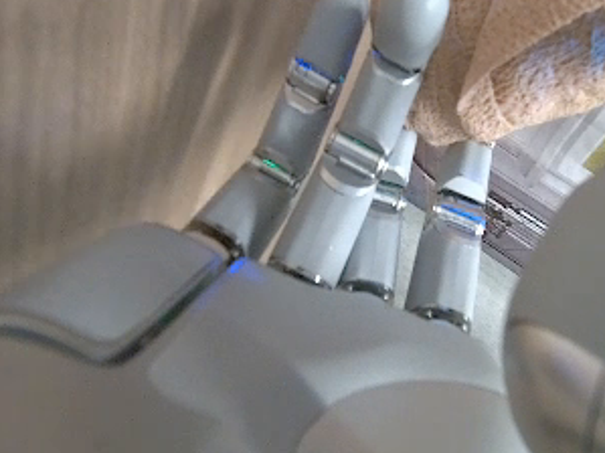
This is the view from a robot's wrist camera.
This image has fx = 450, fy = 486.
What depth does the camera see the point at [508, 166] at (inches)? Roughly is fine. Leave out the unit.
26
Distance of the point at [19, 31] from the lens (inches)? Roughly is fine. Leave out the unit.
4
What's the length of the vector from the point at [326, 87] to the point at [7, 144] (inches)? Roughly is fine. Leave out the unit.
3
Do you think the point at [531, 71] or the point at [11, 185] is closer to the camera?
point at [531, 71]
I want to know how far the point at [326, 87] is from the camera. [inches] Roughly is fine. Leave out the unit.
4
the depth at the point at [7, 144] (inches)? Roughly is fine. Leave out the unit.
5
